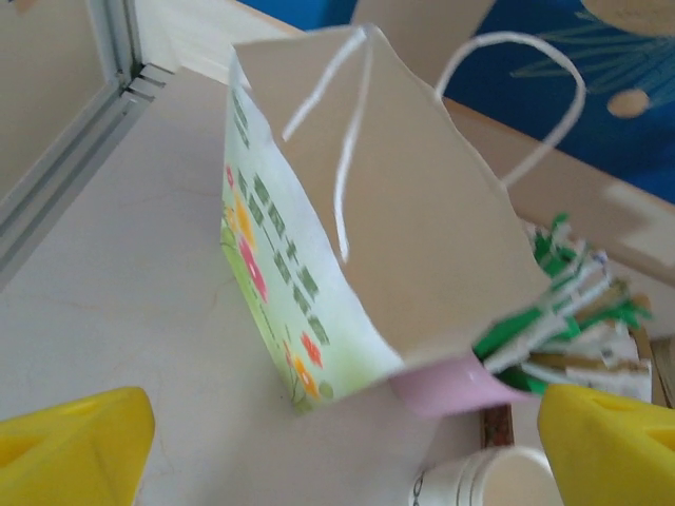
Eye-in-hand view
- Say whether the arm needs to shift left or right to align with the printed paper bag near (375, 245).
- Easy: right.
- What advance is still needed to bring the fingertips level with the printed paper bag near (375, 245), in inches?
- 4.8 inches along the approach axis.
